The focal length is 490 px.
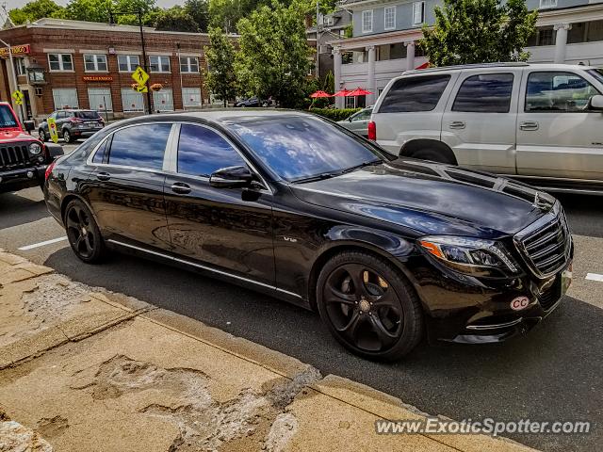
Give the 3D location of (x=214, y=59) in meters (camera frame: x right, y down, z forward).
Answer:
(-7.31, -13.94, 41.00)

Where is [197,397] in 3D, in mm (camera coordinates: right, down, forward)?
(-609, 1005, 2859)

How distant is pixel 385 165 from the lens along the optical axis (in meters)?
4.19

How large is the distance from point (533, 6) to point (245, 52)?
18093mm

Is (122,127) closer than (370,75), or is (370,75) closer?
(122,127)

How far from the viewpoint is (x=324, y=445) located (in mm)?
2406

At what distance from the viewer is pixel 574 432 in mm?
2506

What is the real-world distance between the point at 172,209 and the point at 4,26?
2507 inches

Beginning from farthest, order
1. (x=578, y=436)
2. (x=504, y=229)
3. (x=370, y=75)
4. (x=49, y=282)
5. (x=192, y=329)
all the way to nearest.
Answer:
(x=370, y=75) > (x=49, y=282) > (x=192, y=329) > (x=504, y=229) > (x=578, y=436)

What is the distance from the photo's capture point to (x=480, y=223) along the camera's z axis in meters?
2.96

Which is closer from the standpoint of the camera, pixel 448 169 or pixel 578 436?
pixel 578 436

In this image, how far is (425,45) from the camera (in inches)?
914

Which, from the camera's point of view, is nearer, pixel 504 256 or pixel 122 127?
pixel 504 256

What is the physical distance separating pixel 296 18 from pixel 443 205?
3072 centimetres

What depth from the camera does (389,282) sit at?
2.98 metres

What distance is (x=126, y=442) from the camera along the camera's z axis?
249 cm

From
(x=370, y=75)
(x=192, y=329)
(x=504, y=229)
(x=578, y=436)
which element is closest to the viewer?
(x=578, y=436)

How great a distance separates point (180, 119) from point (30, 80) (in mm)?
46524

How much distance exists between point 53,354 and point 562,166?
6199 millimetres

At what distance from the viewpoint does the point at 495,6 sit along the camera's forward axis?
21.5 metres

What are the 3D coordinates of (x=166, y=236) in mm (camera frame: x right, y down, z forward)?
(-1215, 97, 4395)

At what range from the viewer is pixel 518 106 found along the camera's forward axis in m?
6.58

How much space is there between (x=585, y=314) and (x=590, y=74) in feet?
12.9
